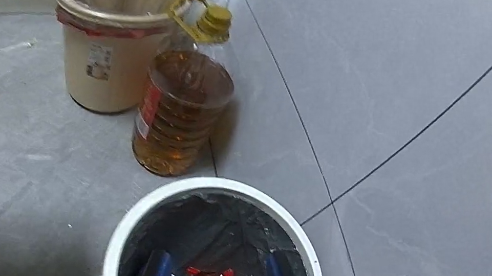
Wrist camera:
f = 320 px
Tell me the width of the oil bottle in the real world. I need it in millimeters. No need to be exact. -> 143mm.
